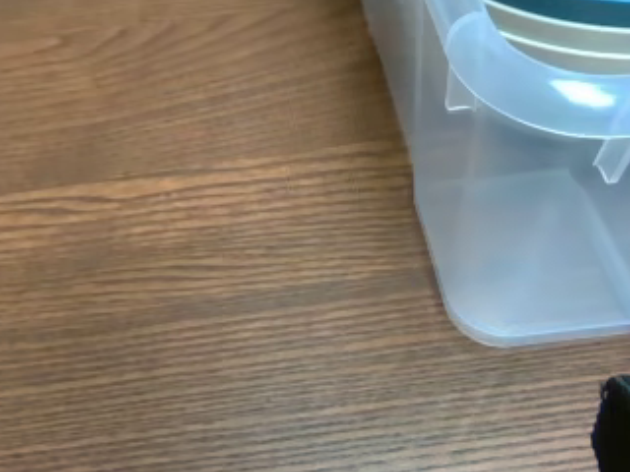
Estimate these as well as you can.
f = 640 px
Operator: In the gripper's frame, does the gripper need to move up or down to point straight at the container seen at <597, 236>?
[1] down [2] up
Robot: 1
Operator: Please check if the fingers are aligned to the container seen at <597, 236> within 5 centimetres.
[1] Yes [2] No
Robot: 2
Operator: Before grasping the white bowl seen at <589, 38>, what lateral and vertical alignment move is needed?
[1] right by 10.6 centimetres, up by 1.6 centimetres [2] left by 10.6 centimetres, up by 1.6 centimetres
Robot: 1
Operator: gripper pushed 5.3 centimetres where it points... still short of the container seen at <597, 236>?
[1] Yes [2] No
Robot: 1
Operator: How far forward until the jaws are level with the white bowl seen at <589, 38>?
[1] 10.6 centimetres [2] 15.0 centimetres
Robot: 2
